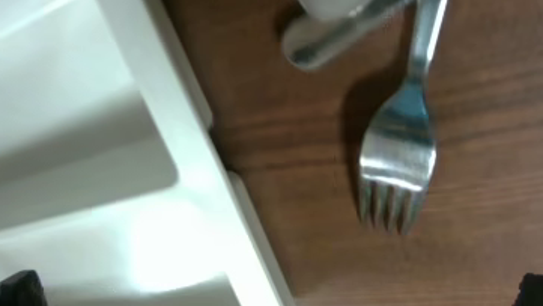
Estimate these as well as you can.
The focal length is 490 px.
If the gripper slid straight sideways into the metal fork at (396, 160), which side of the metal fork at (396, 160), as the camera sees it, would not take the hit, left or right?

right

Would you need to subtract from the metal fork at (396, 160)'s x-coordinate to reach the centre's x?

yes

